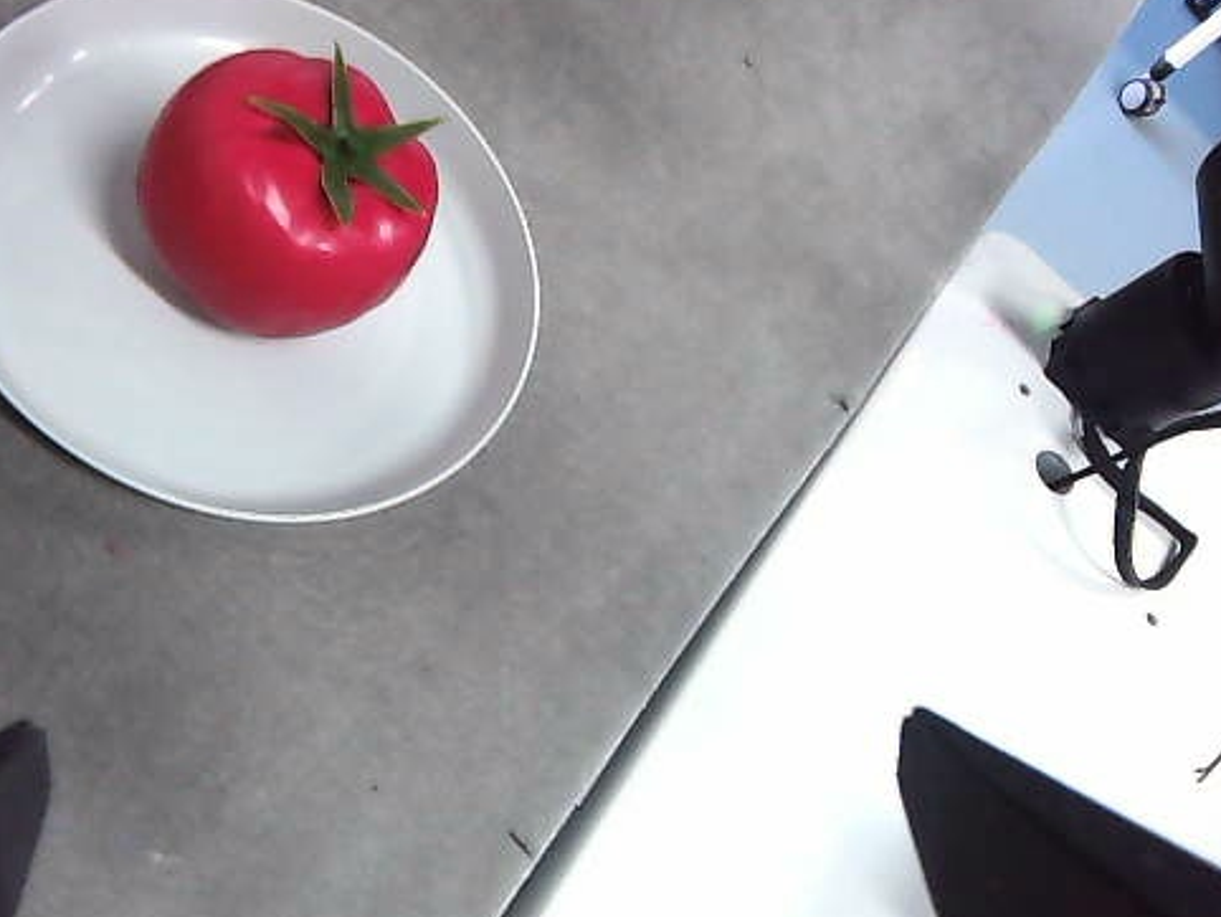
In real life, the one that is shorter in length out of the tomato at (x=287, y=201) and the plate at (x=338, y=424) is the tomato.
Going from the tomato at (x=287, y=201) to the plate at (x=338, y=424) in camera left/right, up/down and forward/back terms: 0.8 cm right, 5.8 cm down and 4.4 cm forward.
